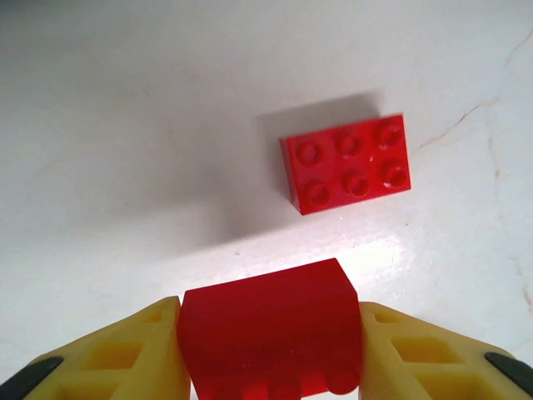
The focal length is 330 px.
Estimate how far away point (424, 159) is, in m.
0.154
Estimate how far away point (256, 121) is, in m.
0.141
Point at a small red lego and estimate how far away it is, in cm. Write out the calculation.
Location: (352, 162)
Opposite edges: (339, 126), (356, 201)
Size in the image = sqrt((356 - 339)^2 + (201 - 126)^2) = 77 px
Physical size: about 3.1 cm
Distance from the camera = focal length * physical size / size in the image = 330 * 3.1 / 77 = 13.3 cm
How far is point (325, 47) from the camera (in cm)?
13.8
